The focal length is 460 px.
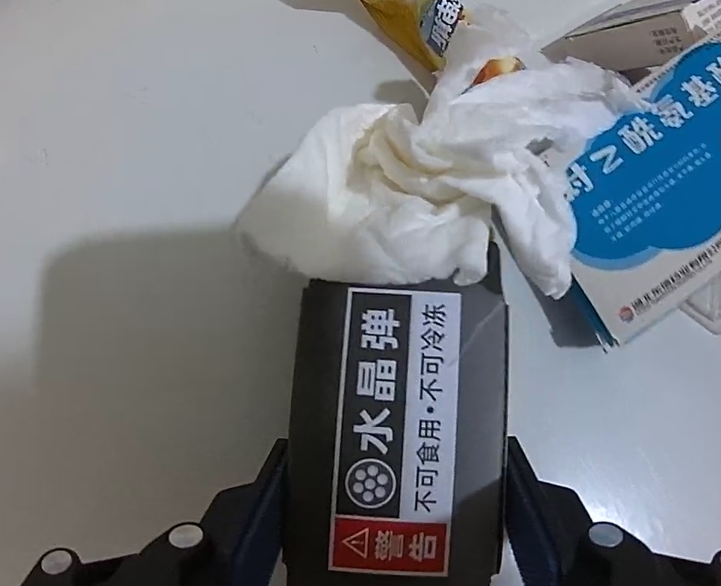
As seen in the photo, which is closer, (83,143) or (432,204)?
(432,204)

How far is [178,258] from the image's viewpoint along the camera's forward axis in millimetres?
146

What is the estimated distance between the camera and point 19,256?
0.151 metres

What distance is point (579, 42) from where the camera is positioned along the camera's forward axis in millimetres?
150

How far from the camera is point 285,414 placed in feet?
0.424

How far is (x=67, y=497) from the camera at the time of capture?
123 mm

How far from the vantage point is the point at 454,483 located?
0.094 m

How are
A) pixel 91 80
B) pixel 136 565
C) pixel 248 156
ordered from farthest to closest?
1. pixel 91 80
2. pixel 248 156
3. pixel 136 565

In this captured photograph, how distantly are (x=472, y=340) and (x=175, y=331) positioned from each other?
9.1 cm

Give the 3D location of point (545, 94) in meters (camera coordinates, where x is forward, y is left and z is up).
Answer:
(0.111, -0.050, 0.056)

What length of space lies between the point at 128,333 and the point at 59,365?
3.2cm

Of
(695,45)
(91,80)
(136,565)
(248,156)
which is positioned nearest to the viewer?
(136,565)

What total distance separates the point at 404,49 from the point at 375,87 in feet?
0.082

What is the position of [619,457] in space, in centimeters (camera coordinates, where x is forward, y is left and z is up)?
(12.0, -8.0, -5.0)

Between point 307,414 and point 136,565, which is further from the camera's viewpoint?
point 307,414

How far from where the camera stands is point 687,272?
3.86 inches

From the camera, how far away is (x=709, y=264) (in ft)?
0.310

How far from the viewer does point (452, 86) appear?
0.379 ft

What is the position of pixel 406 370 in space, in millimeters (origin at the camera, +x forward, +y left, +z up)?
(105, -11, -18)

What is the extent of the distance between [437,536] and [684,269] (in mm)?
92

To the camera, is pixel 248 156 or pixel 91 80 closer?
pixel 248 156

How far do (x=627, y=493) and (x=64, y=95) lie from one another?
0.289 m

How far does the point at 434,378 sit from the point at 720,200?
91 millimetres
